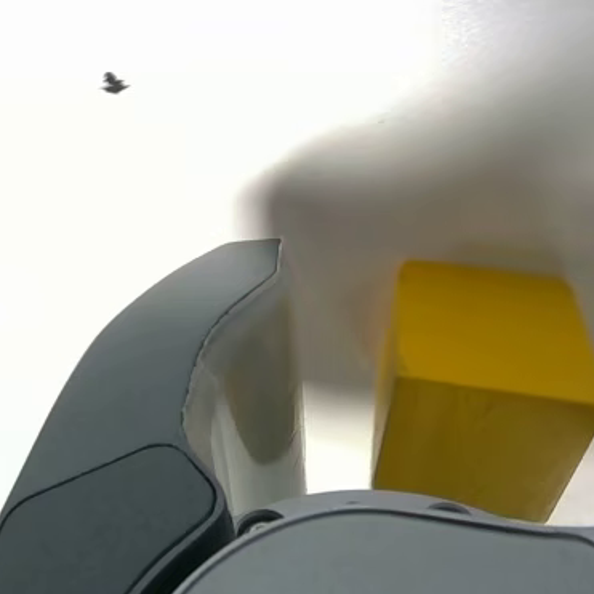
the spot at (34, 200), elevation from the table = 0.0 cm
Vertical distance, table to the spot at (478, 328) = 2.3 cm
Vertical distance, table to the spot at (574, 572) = 9.5 cm
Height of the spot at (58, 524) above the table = 9.3 cm
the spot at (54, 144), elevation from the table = 0.0 cm
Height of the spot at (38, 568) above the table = 9.8 cm
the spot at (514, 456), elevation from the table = 4.2 cm
